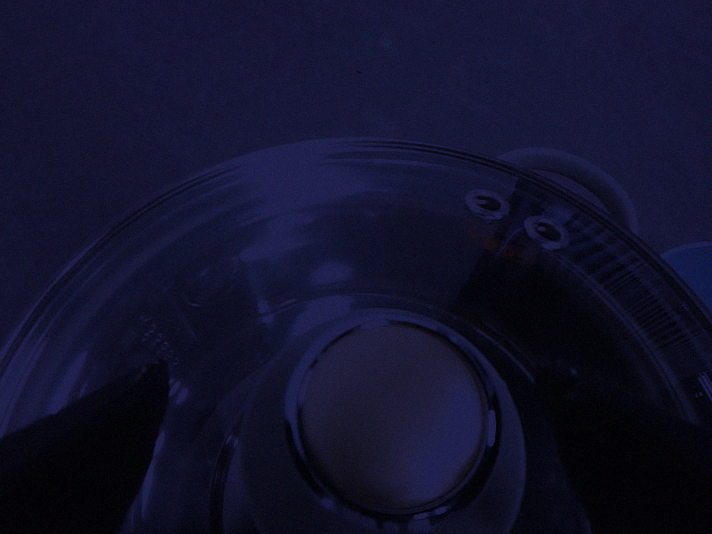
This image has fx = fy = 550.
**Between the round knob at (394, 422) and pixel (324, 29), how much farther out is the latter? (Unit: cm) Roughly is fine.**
34 centimeters

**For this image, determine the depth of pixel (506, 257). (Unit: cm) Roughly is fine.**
22 centimeters

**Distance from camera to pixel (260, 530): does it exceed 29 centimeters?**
No

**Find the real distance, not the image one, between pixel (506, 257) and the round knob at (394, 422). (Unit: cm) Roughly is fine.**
12 centimeters

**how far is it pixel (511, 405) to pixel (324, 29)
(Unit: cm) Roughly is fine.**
40 centimeters

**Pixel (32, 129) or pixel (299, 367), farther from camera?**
Pixel (32, 129)

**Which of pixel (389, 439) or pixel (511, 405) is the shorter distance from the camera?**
Pixel (389, 439)

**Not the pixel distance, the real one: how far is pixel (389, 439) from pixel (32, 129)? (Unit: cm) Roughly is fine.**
39 centimeters

